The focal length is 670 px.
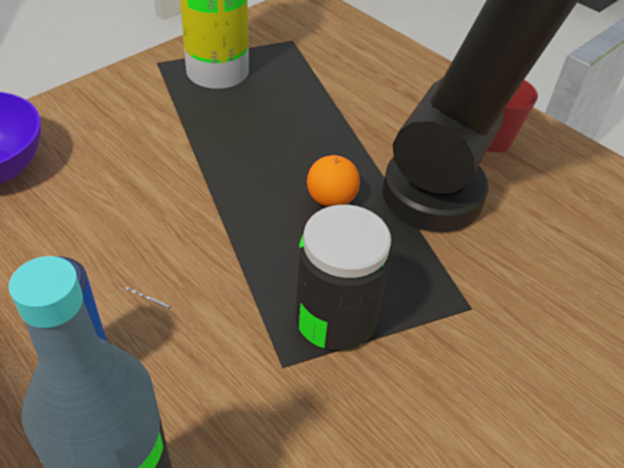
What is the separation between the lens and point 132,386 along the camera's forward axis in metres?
0.386

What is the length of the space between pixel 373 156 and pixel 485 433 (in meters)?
0.380

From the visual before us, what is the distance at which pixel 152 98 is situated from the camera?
2.974 feet

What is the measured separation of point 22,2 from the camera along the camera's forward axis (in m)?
2.540

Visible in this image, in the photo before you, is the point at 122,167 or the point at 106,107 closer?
the point at 122,167

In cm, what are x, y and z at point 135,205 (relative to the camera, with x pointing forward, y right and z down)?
(77.1, -20.3, -3.3)

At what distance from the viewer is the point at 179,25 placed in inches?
98.05

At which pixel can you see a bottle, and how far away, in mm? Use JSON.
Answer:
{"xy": [82, 380], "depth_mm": 356}

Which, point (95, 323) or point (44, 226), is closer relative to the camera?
point (95, 323)

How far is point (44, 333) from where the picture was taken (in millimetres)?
324

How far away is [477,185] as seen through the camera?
0.771 metres

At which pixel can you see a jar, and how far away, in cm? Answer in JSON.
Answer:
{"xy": [341, 276], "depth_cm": 56.8}

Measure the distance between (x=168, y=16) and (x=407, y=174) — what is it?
203.7 centimetres

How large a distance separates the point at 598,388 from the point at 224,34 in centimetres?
60.5

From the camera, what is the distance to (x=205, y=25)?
85.9cm

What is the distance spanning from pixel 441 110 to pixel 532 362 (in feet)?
0.871

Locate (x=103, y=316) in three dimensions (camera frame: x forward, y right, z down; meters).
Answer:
(0.665, -0.206, 0.082)

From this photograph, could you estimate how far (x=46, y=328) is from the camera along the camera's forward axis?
321 mm

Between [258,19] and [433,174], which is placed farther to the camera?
[258,19]
